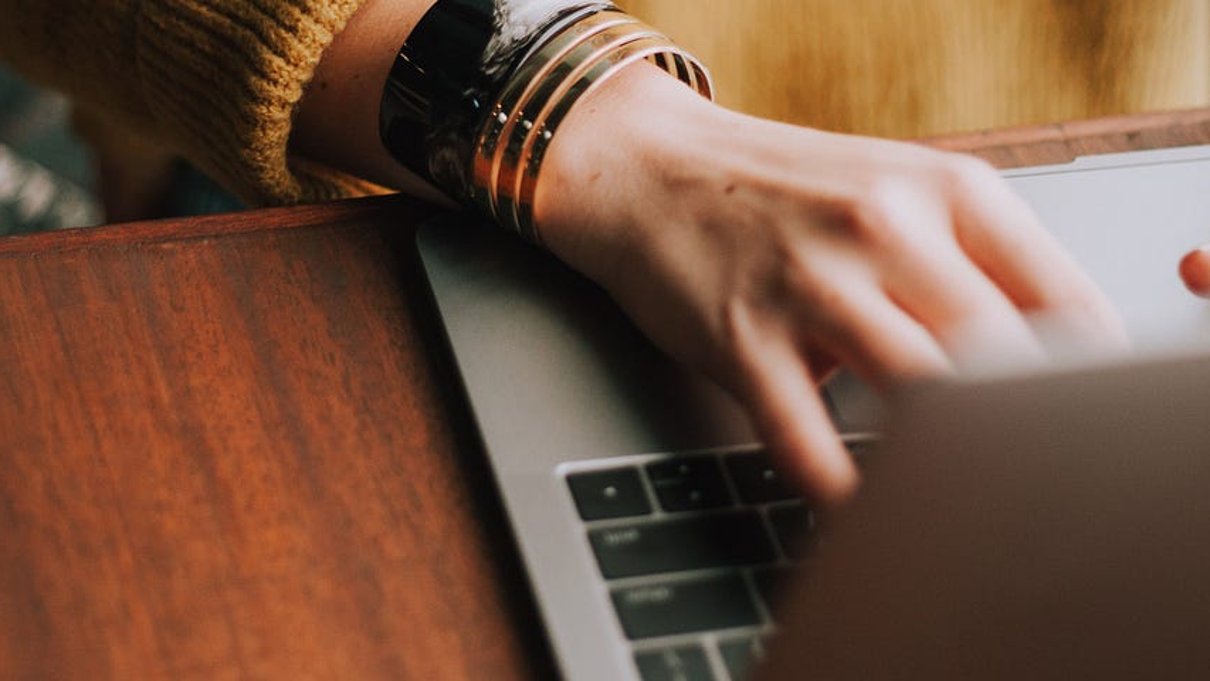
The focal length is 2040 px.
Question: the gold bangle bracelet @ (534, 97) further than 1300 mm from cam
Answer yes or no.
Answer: no

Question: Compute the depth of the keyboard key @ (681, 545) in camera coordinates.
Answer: The keyboard key @ (681, 545) sits about 462 mm away.

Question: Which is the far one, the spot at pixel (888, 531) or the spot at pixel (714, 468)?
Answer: The spot at pixel (714, 468) is more distant.

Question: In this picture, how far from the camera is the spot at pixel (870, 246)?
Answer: About 492 mm.

